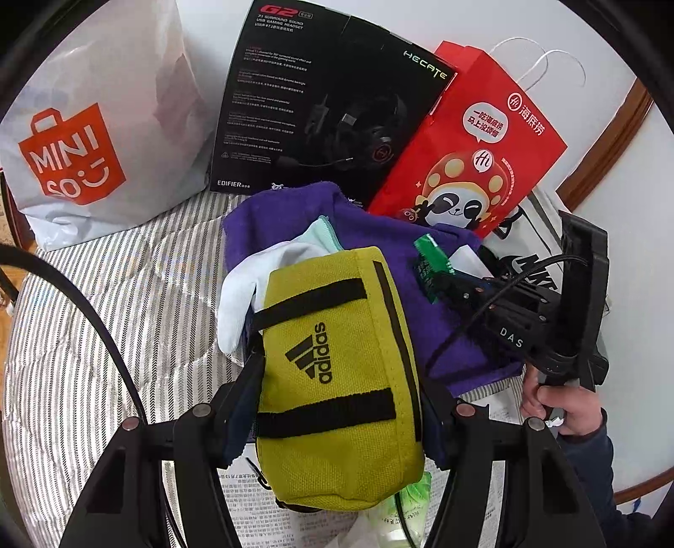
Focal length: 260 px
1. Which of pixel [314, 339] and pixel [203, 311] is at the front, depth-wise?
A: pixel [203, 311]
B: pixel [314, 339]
B
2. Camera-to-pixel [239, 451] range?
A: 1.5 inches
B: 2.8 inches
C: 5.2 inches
B
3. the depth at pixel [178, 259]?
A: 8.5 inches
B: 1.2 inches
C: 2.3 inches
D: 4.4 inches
A
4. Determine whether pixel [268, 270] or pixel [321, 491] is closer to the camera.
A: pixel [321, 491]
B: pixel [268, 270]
A
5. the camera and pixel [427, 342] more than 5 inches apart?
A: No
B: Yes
B
